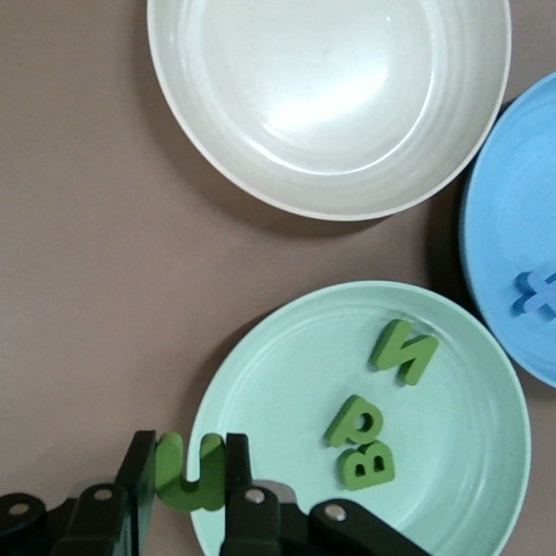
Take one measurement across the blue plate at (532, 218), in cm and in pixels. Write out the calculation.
Physical size ≈ 16.2 cm
Edge pixels: (531, 89), (531, 372)
Apparent size = 372 - 89 = 283 px
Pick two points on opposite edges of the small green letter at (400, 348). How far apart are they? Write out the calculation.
Physical size ≈ 3.2 cm
Edge pixels: (379, 338), (427, 362)
Apparent size = √((427 - 379)² + (362 - 338)²) = 54 px
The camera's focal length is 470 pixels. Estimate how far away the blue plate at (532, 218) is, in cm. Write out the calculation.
Distance = focal length × physical size / apparent size = 470 × 16.2 / 283 = 26.9 cm
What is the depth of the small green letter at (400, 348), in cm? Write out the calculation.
Distance = focal length × physical size / apparent size = 470 × 3.2 / 54 = 27.9 cm
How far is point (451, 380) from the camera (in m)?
0.28
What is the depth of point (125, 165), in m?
0.25
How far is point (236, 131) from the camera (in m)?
0.25
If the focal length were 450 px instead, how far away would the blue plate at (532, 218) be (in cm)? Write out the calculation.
Distance = focal length × physical size / apparent size = 450 × 16.2 / 283 = 25.8 cm
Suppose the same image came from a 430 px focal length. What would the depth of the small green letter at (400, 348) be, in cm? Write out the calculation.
Distance = focal length × physical size / apparent size = 430 × 3.2 / 54 = 25.5 cm
